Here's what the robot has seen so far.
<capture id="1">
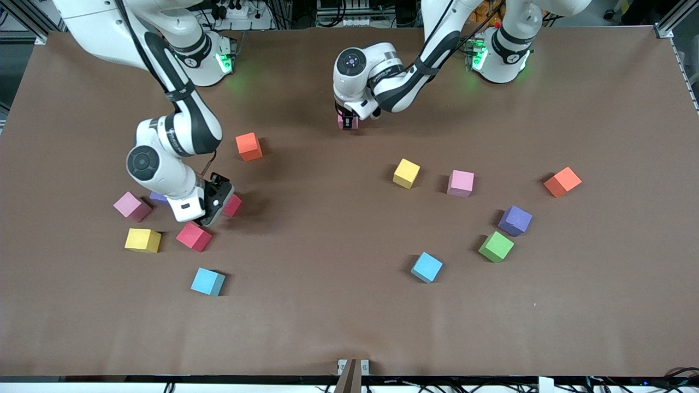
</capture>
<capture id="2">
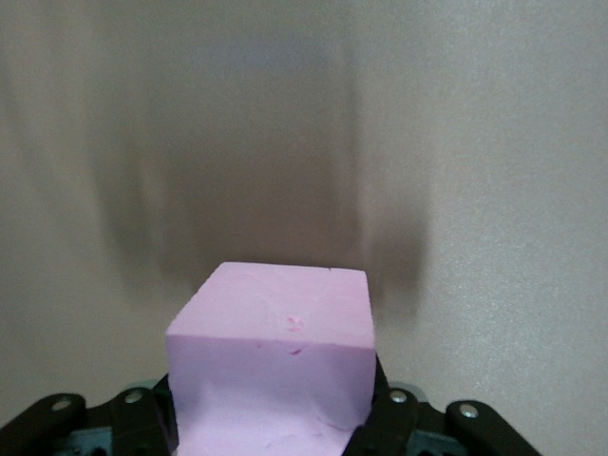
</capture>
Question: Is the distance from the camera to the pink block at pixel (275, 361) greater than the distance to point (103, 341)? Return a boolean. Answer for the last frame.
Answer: False

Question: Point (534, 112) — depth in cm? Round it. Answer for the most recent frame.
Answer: 13cm

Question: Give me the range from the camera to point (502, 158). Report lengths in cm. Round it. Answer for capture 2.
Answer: 14cm

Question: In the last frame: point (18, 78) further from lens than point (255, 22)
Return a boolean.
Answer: True

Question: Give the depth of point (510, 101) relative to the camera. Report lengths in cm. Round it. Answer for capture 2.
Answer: 13cm

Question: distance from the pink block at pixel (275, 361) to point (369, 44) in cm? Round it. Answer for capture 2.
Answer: 12cm

